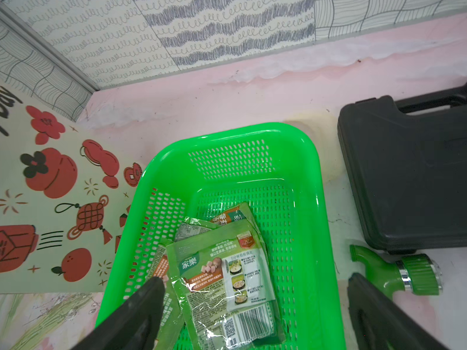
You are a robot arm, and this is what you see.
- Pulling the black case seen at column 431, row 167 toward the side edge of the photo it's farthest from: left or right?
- Left.
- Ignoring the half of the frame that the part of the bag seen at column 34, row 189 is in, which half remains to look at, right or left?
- Right.
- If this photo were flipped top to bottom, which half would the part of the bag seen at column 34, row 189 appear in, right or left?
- Left.
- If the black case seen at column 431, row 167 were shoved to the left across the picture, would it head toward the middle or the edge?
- The middle.
